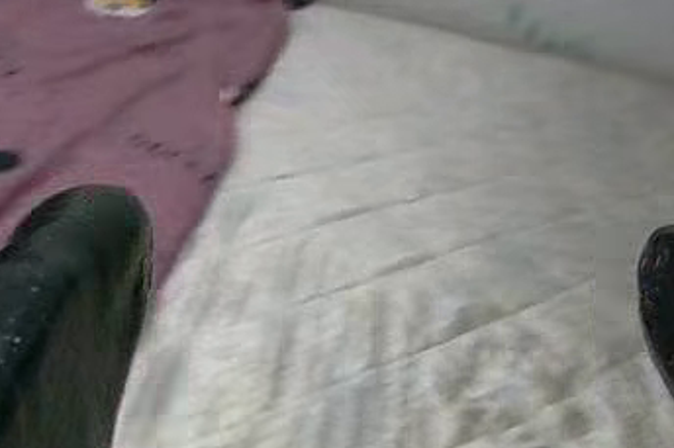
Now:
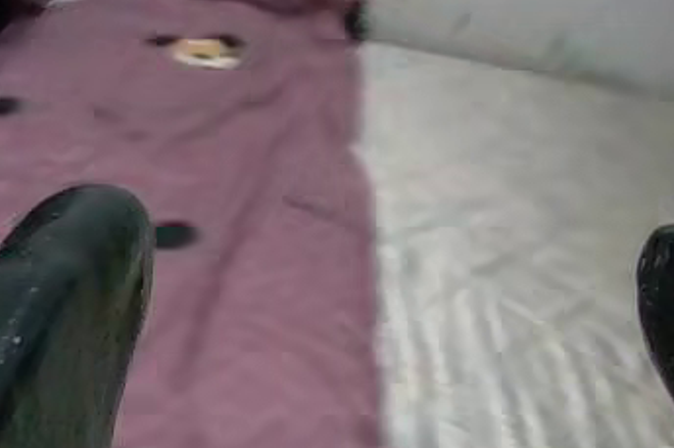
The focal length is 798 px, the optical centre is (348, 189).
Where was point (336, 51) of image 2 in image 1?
[267, 10]
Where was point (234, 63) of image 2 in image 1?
[144, 14]
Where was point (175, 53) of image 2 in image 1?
[89, 3]
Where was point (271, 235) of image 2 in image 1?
[95, 168]
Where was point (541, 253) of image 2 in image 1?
[401, 207]
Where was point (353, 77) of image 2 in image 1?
[280, 36]
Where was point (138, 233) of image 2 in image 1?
on the gripper
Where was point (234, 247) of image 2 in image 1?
[49, 176]
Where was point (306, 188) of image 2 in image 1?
[159, 129]
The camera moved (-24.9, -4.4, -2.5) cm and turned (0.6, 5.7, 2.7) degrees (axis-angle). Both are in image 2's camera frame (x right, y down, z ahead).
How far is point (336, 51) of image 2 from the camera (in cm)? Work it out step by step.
Match in image 1: (267, 10)
Lens distortion: small
Corrected for the turn = (267, 10) rotated by (-0.6, -5.7, -2.7) degrees = (178, 22)
Parallax in x = 178 − 336 = -158 px
Pixels from centre = 178 − 348 = -170 px
Depth = (focal length × move right − pixels from centre × move ahead) / parallax = (798 × (-24.9) − (-170) × (-2.5)) / (-158) = (-19870.2 − 425) / (-158) = -20295.2 / (-158) = 128.5 cm
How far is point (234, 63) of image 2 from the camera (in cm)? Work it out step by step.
Match in image 1: (144, 14)
Lens distortion: small
Corrected for the turn = (144, 14) rotated by (-0.6, -5.7, -2.7) degrees = (49, 29)
Parallax in x = 49 − 234 = -185 px
Pixels from centre = 49 − 348 = -299 px
Depth = (focal length × move right − pixels from centre × move ahead) / parallax = (798 × (-24.9) − (-299) × (-2.5)) / (-185) = (-19870.2 − 747.5) / (-185) = -20617.7 / (-185) = 111.4 cm
